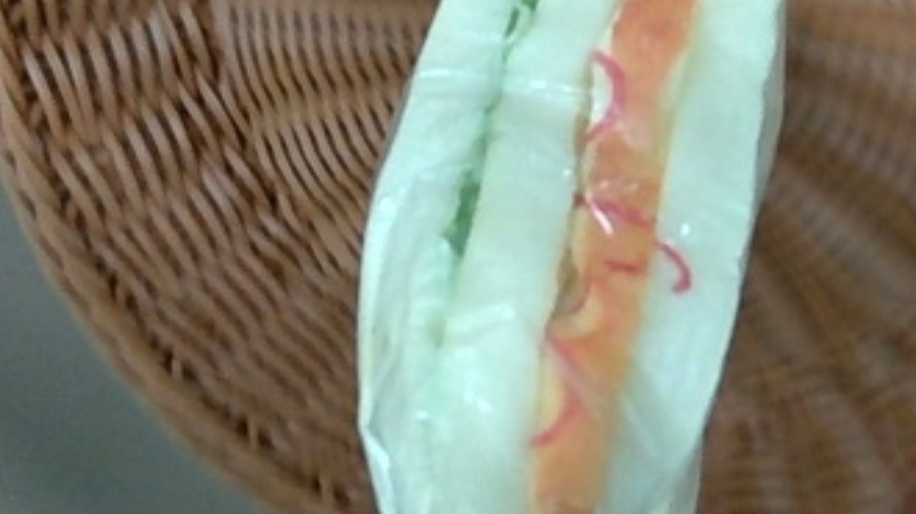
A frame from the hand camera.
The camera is 27.0 cm above the table.
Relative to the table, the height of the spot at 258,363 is 3.7 cm.
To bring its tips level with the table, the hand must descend 13.1 cm.
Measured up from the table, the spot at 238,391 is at 4.5 cm.
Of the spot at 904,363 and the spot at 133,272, the spot at 133,272 is higher.
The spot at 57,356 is 0.0 cm above the table.
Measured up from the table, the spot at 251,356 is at 3.7 cm.
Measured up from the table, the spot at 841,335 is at 1.5 cm.
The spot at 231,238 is 2.5 cm above the table.
